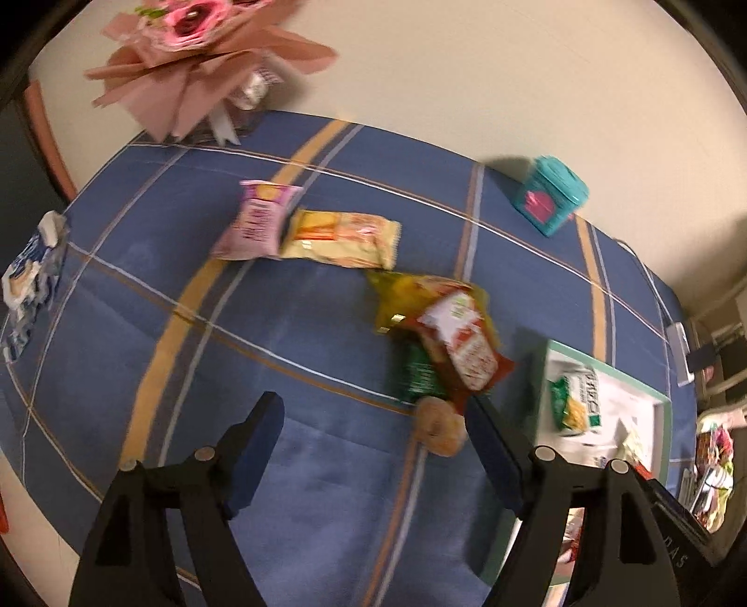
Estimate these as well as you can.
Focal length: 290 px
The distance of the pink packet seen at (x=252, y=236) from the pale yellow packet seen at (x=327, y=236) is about 6.7 cm.
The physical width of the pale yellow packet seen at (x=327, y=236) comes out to 4.9 cm.
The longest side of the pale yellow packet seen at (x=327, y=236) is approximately 9.9 cm.
